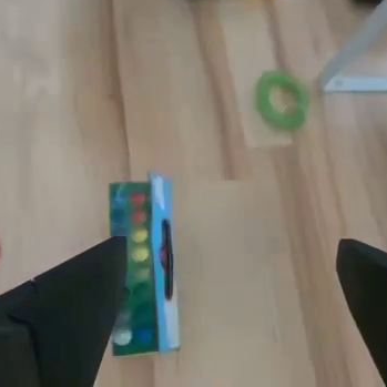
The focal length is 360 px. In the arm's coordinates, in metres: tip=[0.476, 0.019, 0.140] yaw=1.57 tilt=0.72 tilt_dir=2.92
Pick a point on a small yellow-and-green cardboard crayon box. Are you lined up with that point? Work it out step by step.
Small yellow-and-green cardboard crayon box: at (144, 266)
Where the gripper would land if it went straight down: (178, 288)
Error right in the picture ≈ -0.027 m
Error up in the picture ≈ 0.001 m
Picture right, in the arm's axes = (cos(yaw), sin(yaw)) = (cos(1.57), sin(1.57)) = (0.001, 1.000)
Picture up, in the arm's axes = (-sin(yaw), cos(yaw)) = (-1.000, 0.001)
Move = error right × picture right + error up × picture up = -0.027 × (0.001, 1.000) + 0.001 × (-1.000, 0.001) = (-0.001, -0.027) m
Target = tip + move = (0.476, 0.019) + (-0.001, -0.027) = (0.475, -0.008) m
Distance to move = √((-0.001)² + (-0.027)²) = 0.027 m
Lined up (within 0.02 m)? 0.027 ≥ 0.02, so no
